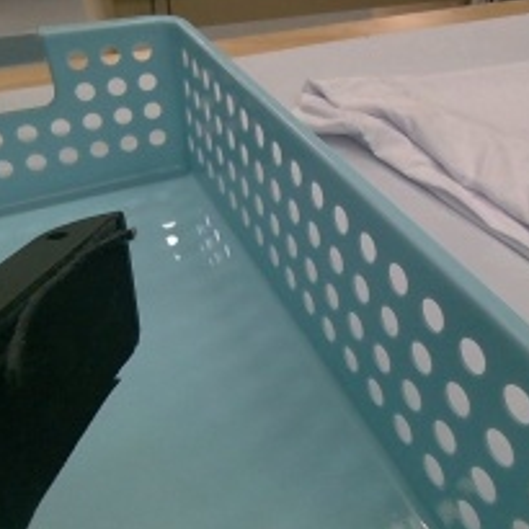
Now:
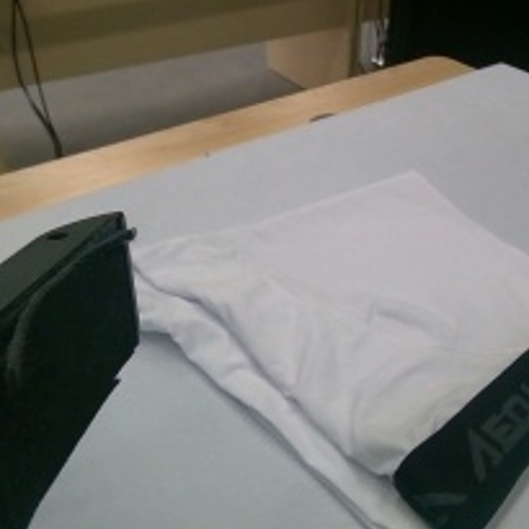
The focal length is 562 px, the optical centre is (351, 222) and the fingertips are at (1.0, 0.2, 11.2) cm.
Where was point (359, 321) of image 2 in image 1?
out of view
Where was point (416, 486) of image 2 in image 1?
out of view
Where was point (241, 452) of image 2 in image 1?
[431, 217]
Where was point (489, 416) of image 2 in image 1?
out of view
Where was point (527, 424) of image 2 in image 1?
out of view
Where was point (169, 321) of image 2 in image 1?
[359, 124]
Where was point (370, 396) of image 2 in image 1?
out of view
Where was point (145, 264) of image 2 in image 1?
[330, 91]
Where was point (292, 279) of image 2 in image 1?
[463, 114]
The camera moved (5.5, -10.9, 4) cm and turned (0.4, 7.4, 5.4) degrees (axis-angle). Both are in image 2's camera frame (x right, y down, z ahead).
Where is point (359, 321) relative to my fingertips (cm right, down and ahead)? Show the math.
Same point in image 1: out of view, so can't triangulate
Depth by eye: about 32.0 cm
Right of the camera = (x - centre x) * depth / focal length = (359 - 351) * 32.0 / 562 = 0.5 cm
Down from the camera = (y - centre y) * depth / focal length = (321 - 222) * 32.0 / 562 = 5.6 cm
From the fingertips = (right, down, depth) - fingertips = (0.5, 5.6, 32.0) - (1.0, 0.2, 11.2) = (-0.5, 5.4, 20.8) cm
Between the fingers? no
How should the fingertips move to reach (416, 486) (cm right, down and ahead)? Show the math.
Same point in image 1: out of view, so can't triangulate
Depth by eye: about 22.6 cm
Right of the camera = (x - centre x) * depth / focal length = (416 - 351) * 22.6 / 562 = 2.6 cm
Down from the camera = (y - centre y) * depth / focal length = (486 - 222) * 22.6 / 562 = 10.6 cm
From the fingertips = (right, down, depth) - fingertips = (2.6, 10.6, 22.6) - (1.0, 0.2, 11.2) = (1.6, 10.4, 11.4) cm
Between the fingers? no
